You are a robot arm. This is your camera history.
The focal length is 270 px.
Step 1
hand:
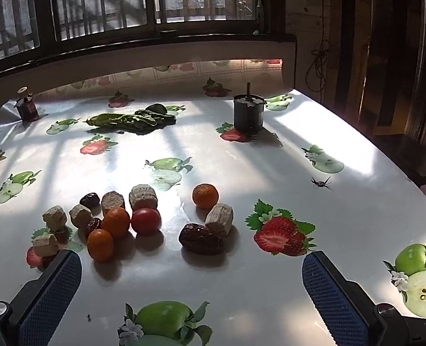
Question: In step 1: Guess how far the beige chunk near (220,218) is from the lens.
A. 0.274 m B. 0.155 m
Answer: A. 0.274 m

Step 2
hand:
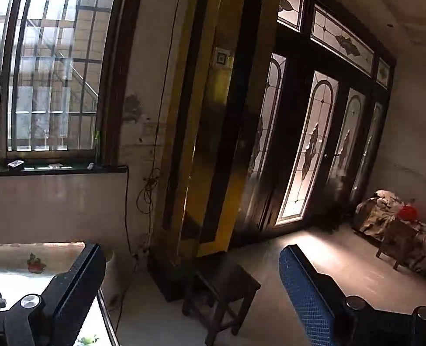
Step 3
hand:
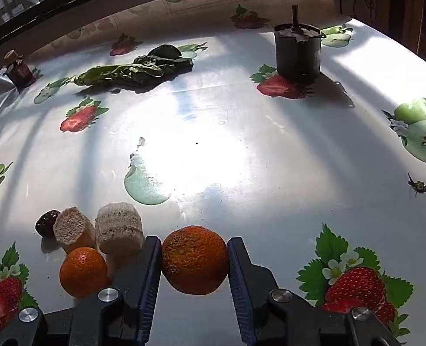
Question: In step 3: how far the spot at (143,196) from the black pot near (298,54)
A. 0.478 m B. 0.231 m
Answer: B. 0.231 m

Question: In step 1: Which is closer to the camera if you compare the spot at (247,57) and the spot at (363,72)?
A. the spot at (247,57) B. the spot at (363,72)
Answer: B. the spot at (363,72)

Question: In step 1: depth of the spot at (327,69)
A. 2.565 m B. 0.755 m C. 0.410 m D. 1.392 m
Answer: D. 1.392 m

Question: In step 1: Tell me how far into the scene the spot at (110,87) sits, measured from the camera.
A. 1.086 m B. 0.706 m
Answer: B. 0.706 m

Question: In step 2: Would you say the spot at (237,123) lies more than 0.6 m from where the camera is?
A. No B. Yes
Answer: B. Yes

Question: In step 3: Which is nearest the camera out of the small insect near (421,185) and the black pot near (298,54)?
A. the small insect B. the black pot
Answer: A. the small insect

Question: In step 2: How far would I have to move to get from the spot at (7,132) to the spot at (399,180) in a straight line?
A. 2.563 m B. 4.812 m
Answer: B. 4.812 m

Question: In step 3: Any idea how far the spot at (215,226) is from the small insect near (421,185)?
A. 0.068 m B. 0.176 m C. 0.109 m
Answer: B. 0.176 m

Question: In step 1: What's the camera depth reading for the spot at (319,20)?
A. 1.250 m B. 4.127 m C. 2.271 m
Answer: A. 1.250 m

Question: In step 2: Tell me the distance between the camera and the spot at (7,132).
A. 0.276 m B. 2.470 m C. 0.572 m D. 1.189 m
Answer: D. 1.189 m

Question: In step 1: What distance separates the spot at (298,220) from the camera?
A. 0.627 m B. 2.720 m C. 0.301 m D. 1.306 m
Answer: C. 0.301 m

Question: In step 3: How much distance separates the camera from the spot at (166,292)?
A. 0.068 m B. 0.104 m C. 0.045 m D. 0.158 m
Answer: D. 0.158 m

